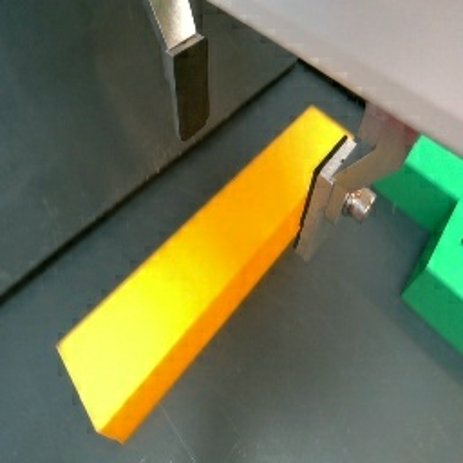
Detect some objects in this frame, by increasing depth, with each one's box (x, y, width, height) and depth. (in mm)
1. yellow rectangular block: [58, 109, 287, 332]; 129 mm
2. green block: [402, 199, 61, 154]; 163 mm
3. green block: [374, 136, 89, 96]; 193 mm

